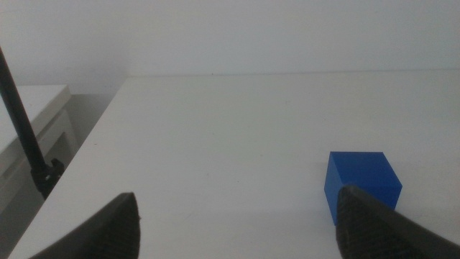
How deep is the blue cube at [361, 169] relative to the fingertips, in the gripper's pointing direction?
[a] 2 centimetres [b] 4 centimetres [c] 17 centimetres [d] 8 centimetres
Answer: [c] 17 centimetres
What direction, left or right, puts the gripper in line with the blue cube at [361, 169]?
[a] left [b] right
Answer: [b] right
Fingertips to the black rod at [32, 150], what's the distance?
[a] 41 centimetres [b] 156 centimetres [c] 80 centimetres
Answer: [a] 41 centimetres
